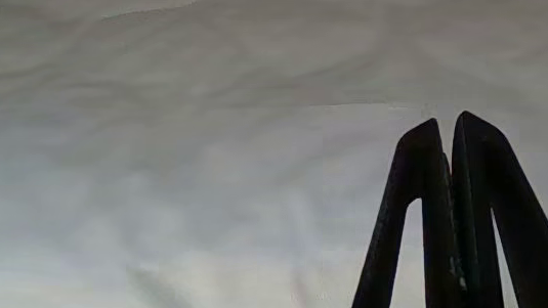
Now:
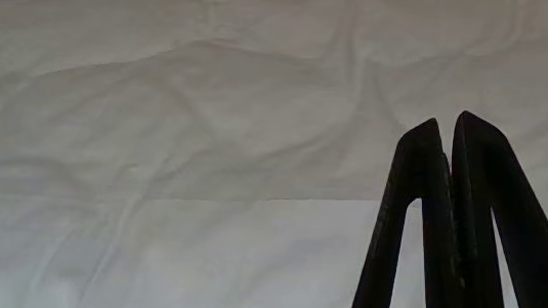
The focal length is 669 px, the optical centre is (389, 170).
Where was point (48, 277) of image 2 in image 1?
[122, 170]
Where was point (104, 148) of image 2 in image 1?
[162, 73]
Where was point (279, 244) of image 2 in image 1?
[317, 140]
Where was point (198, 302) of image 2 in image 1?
[250, 186]
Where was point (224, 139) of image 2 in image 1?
[266, 64]
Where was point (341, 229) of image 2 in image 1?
[370, 128]
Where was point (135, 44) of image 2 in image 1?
out of view
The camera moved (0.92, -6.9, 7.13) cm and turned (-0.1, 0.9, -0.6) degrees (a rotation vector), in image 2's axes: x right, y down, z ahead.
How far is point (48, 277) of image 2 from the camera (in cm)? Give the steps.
Same point in image 1: (122, 170)
Lens distortion: small
With the camera's turn undone = (122, 170) rotated by (0.1, -0.9, 0.6) degrees = (110, 166)
Disparity in y = 166 − 277 = -111 px
Pixels from centre = 166 − 170 = -4 px
Depth = (focal length × move down − pixels from centre × move ahead) ÷ disparity = (669 × (-6.9) − (-4) × 7.13) ÷ (-111) = (-4616.1 − (-28.52)) ÷ (-111) = -4587.58 ÷ (-111) = 41.3 cm
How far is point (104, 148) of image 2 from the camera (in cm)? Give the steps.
Same point in image 1: (162, 73)
Lens distortion: small
With the camera's turn undone = (162, 73) rotated by (0.1, -0.9, 0.6) degrees = (151, 69)
Disparity in y = 69 − 148 = -79 px
Pixels from centre = 69 − 170 = -101 px
Depth = (focal length × move down − pixels from centre × move ahead) ÷ disparity = (669 × (-6.9) − (-101) × 7.13) ÷ (-79) = (-4616.1 − (-720.13)) ÷ (-79) = -3895.97 ÷ (-79) = 49.3 cm
